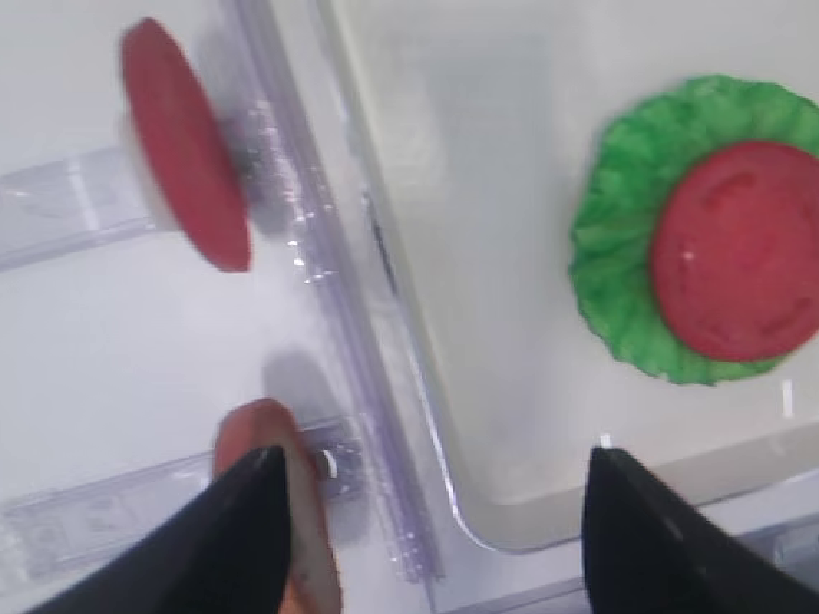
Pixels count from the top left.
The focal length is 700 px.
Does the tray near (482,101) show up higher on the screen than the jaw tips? Yes
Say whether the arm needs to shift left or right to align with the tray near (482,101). Right
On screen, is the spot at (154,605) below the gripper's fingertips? Yes
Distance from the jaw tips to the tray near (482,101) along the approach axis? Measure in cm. 18.6 cm
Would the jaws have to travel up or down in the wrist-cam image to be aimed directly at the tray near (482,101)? Up
